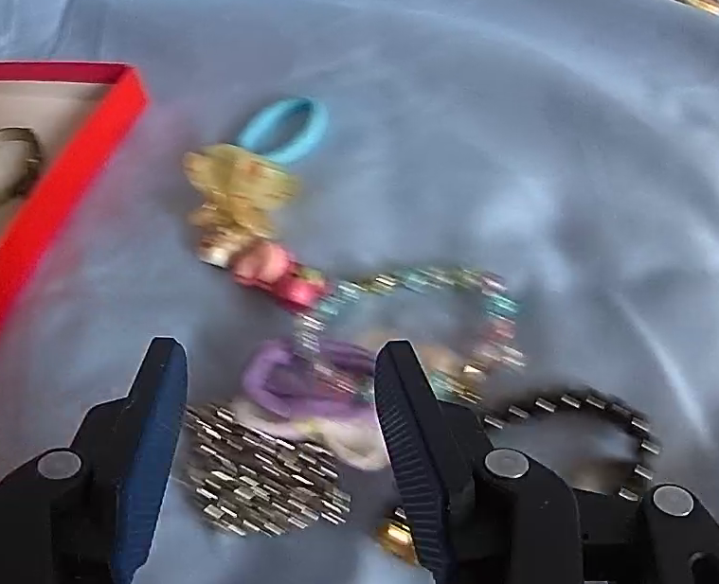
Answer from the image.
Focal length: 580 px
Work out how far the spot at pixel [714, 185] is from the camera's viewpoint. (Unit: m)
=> 0.183
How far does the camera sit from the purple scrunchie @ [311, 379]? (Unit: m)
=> 0.176
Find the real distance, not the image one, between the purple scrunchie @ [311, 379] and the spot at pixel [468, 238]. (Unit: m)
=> 0.075
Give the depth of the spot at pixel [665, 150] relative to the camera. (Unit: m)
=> 0.192
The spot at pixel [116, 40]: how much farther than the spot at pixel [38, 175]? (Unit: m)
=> 0.060
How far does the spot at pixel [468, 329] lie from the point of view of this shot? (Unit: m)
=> 0.187
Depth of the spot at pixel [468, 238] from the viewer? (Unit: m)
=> 0.204
